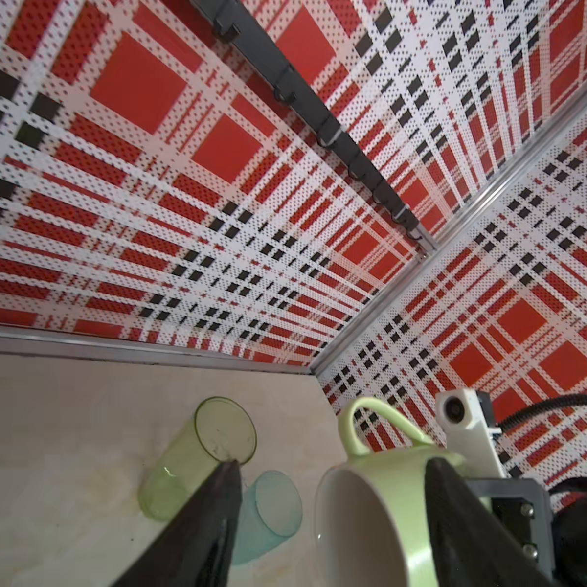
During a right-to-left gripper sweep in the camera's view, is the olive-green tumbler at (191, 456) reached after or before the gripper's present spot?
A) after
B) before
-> A) after
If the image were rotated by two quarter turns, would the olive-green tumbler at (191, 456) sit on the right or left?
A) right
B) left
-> A) right
